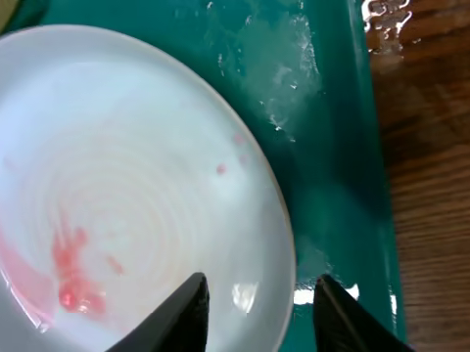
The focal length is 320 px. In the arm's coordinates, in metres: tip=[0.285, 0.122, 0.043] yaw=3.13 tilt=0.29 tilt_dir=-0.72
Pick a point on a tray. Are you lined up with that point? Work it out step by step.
Tray: at (342, 147)
Spot straight below the gripper: (281, 233)
Offset right in the picture ≈ 0.023 m
Offset up in the picture ≈ 0.036 m
Picture right, in the arm's axes = (cos(yaw), sin(yaw)) = (cos(3.13), sin(3.13)) = (-1.000, 0.012)
Picture up, in the arm's axes = (-sin(yaw), cos(yaw)) = (-0.012, -1.000)
Move = offset right * picture right + offset up * picture up = 0.023 * (-1.000, 0.012) + 0.036 * (-0.012, -1.000) = (-0.023, -0.036) m
Goal = tip + move = (0.285, 0.122) + (-0.023, -0.036) = (0.262, 0.086) m
Length of the move = sqrt((-0.023)^2 + (-0.036)^2) = 0.043 m
Lined up (within 0.02 m)? 0.043 >= 0.02, so no
